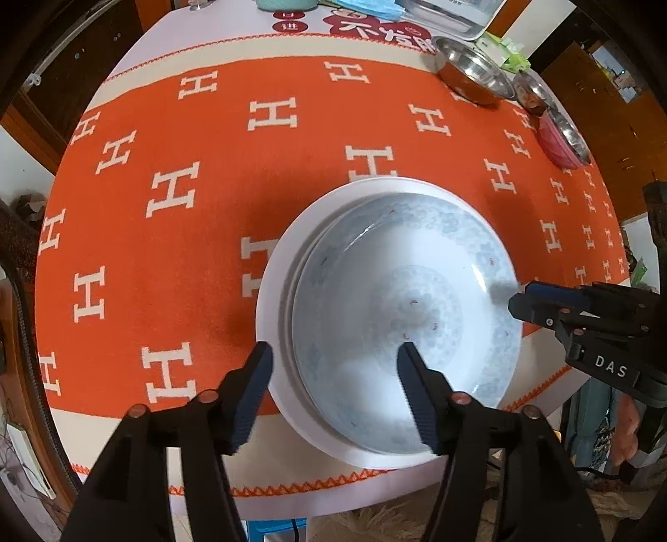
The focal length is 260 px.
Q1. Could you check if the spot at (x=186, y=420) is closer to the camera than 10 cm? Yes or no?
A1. yes

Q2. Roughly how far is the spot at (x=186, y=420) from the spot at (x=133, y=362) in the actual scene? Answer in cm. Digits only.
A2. 14.2

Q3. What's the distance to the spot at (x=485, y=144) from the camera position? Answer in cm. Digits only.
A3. 24.7

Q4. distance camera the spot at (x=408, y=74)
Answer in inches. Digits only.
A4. 9.8

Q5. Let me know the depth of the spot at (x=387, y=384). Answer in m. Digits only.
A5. 0.165

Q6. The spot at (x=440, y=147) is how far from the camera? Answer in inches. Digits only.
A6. 9.0

